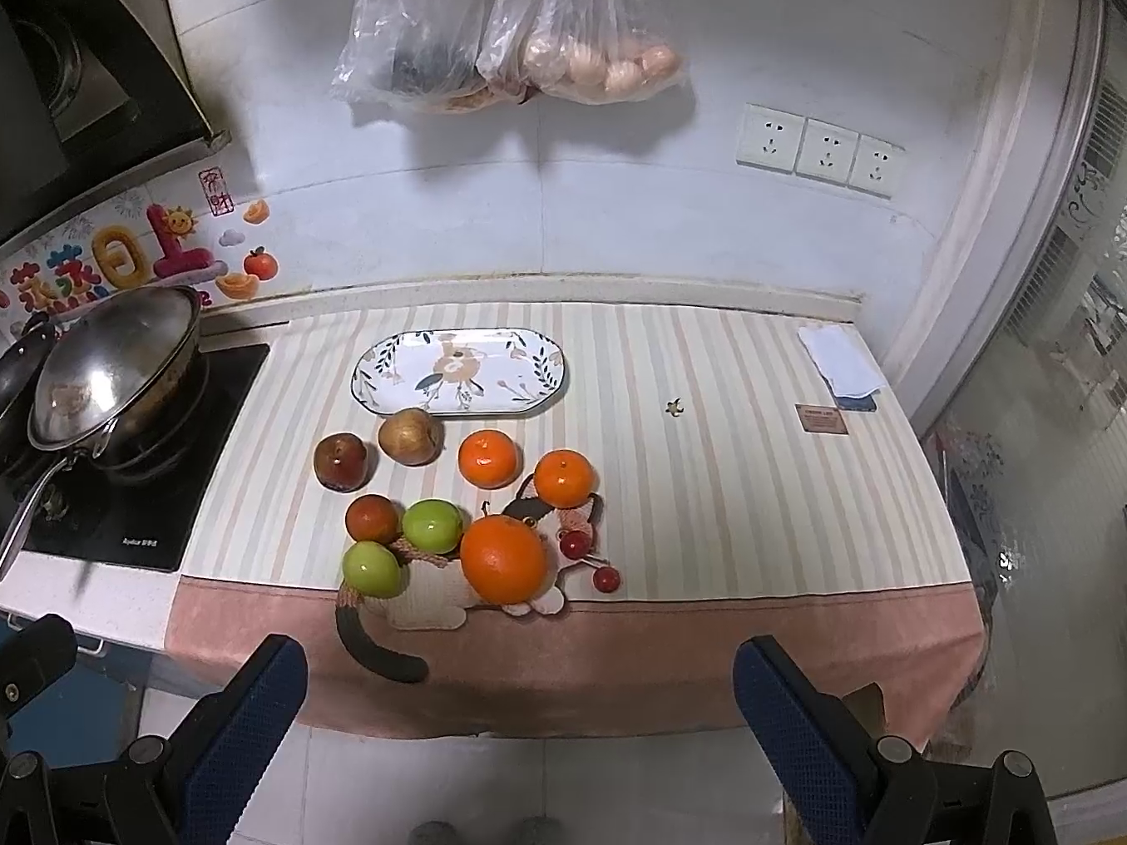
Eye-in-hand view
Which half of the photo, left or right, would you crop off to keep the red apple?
Right
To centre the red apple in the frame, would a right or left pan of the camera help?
Left
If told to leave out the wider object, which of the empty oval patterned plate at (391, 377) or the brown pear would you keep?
The brown pear
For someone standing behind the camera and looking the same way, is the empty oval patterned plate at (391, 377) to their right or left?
Left
